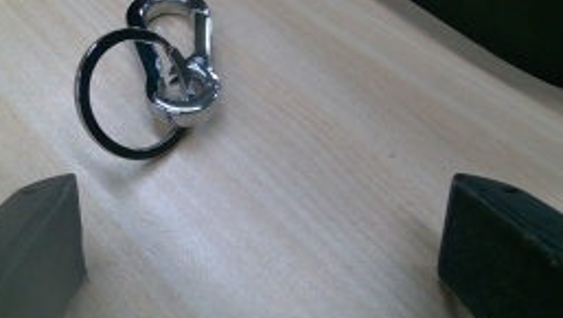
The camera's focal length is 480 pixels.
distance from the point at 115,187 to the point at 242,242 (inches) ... 1.3
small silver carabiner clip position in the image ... 180,53
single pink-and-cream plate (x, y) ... Not found
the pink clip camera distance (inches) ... Not found
